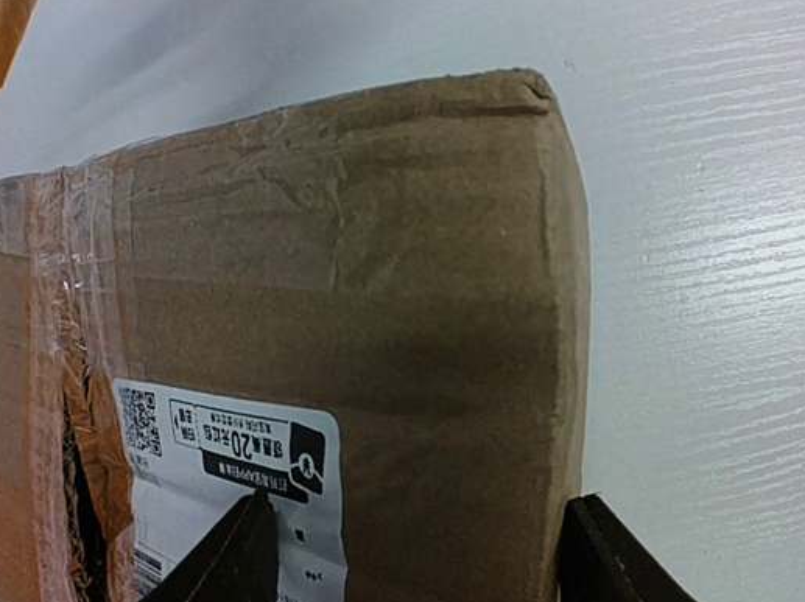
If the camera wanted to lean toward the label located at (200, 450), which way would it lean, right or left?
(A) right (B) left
B
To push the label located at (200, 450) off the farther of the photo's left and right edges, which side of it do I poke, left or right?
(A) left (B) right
A
